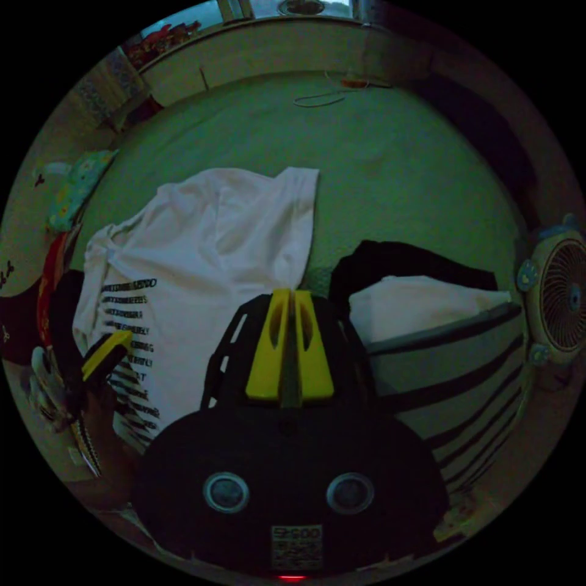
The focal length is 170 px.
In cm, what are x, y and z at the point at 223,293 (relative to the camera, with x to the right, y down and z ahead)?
(-9.4, -0.8, 22.0)

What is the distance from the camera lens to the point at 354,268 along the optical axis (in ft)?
0.683

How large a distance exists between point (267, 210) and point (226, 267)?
0.100m

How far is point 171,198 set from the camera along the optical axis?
0.833ft

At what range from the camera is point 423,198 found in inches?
8.97

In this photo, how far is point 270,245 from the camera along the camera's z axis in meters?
0.215

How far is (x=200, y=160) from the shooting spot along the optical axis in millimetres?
299

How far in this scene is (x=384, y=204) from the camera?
229 millimetres

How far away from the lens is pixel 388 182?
237 millimetres

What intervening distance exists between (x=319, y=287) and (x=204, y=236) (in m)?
0.191

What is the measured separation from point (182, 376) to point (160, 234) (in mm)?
252

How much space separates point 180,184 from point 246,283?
0.280 metres

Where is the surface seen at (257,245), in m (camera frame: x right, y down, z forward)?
(-0.047, -0.070, 0.216)

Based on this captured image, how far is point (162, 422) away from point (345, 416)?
13.51 inches

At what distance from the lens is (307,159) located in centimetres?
25.9

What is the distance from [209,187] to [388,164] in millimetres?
344

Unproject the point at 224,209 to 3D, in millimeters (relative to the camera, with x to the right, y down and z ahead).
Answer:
(-109, -142, 238)

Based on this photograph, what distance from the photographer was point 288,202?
219mm
